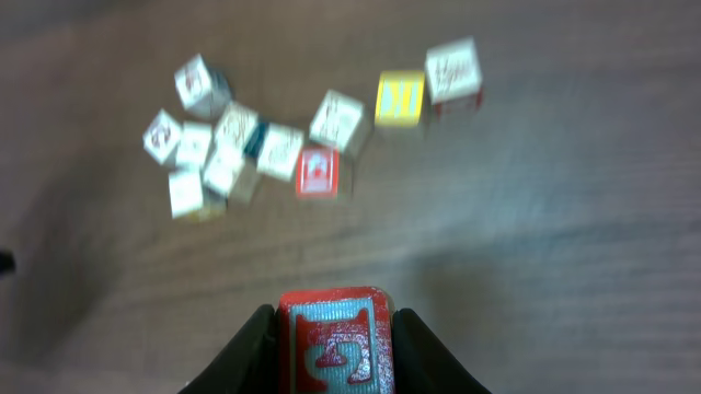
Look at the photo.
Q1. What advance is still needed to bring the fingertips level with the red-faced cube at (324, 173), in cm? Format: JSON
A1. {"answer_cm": 14.7}

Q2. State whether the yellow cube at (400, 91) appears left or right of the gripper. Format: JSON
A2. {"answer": "right"}

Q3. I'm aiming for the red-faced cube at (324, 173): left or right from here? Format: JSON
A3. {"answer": "left"}

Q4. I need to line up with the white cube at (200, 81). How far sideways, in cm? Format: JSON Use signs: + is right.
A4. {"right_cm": -12.0}

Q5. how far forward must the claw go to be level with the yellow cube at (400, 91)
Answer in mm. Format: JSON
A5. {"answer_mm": 163}

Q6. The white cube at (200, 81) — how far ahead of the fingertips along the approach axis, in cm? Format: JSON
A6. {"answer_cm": 22.6}

